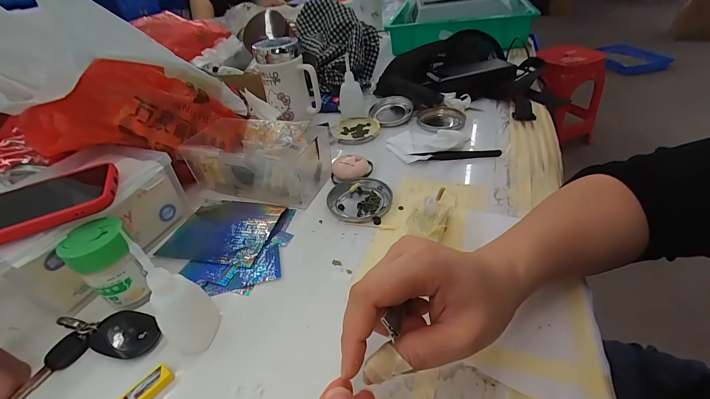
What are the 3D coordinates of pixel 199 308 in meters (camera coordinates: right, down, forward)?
(-0.123, 0.087, 0.252)

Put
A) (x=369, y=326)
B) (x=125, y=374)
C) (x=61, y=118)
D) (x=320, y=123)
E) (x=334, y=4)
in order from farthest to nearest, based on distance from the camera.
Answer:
(x=334, y=4) → (x=320, y=123) → (x=61, y=118) → (x=125, y=374) → (x=369, y=326)

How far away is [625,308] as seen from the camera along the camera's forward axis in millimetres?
432

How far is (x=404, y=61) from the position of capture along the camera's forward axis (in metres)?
0.690

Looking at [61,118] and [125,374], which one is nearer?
[125,374]

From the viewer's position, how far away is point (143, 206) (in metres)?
0.353

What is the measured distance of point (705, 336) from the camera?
0.386 meters

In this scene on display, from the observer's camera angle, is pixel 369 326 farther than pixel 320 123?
No

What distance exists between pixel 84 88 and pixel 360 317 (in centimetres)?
38.4

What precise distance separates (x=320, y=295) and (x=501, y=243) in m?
0.163

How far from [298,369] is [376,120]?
1.361ft

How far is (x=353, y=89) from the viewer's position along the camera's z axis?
571mm

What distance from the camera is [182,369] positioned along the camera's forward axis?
0.255 metres

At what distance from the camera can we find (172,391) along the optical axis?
0.241m

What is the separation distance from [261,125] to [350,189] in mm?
157

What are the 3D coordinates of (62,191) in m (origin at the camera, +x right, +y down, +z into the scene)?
(-0.375, -0.011, 0.407)

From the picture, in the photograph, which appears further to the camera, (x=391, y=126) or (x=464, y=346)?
(x=391, y=126)

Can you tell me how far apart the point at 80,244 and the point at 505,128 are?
0.546 meters

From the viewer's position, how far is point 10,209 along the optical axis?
386mm

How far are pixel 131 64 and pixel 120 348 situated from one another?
284mm

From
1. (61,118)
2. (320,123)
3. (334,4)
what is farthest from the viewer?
(334,4)

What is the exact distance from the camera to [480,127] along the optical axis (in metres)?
0.509

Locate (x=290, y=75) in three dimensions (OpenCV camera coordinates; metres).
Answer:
(-0.108, -0.206, 0.526)
